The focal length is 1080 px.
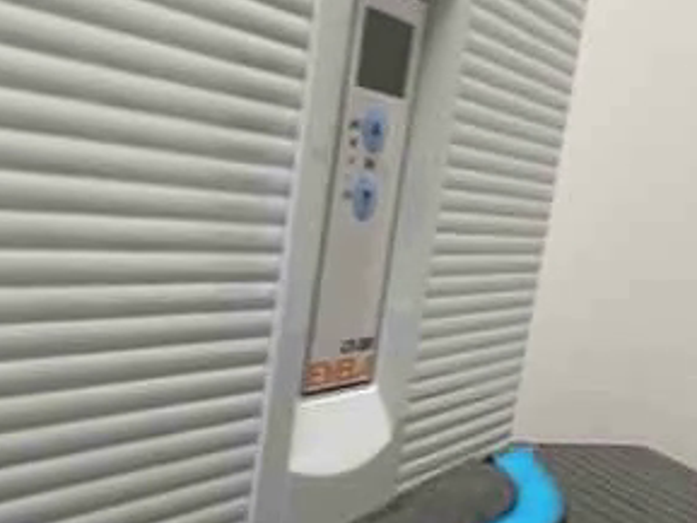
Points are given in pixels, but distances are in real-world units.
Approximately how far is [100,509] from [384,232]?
11.7cm

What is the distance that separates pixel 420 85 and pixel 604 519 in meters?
0.29

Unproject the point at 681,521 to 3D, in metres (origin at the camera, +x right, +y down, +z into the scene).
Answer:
(0.167, 0.131, 0.534)

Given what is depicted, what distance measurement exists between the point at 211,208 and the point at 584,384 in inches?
23.13

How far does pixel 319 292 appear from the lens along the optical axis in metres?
0.28

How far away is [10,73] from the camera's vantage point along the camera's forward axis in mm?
189

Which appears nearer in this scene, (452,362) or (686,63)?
(452,362)

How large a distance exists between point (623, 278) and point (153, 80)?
0.61 metres

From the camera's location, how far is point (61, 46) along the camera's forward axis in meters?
0.20

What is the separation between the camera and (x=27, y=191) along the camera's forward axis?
0.20 m

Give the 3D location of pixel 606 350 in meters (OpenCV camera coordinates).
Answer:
(0.188, 0.065, 0.784)

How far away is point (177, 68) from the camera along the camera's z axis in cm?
22.1

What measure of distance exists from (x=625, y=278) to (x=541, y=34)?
17.78 inches

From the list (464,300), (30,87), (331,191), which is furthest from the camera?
(464,300)

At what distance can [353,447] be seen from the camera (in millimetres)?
305

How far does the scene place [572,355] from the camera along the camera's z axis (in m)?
0.77

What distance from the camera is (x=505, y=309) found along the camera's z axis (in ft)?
1.27

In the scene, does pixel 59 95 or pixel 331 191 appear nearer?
pixel 59 95

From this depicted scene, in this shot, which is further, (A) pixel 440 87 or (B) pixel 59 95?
(A) pixel 440 87

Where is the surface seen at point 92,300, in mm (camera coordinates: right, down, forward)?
(-50, 8, 213)

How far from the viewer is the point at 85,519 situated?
0.22 metres

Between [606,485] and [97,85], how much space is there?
0.44m

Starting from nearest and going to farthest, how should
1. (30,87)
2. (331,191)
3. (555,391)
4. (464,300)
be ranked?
(30,87), (331,191), (464,300), (555,391)
